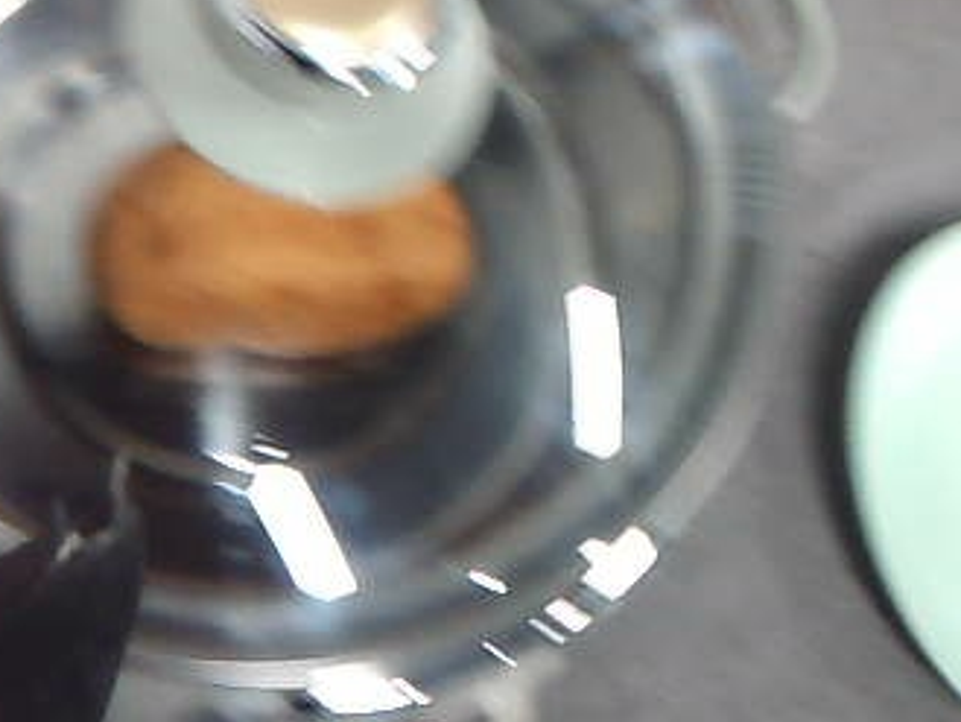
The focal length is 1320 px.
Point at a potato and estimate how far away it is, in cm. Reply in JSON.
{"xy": [281, 249], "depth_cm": 32.6}
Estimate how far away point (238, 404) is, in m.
0.366
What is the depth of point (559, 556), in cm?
28.4
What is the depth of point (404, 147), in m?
0.269
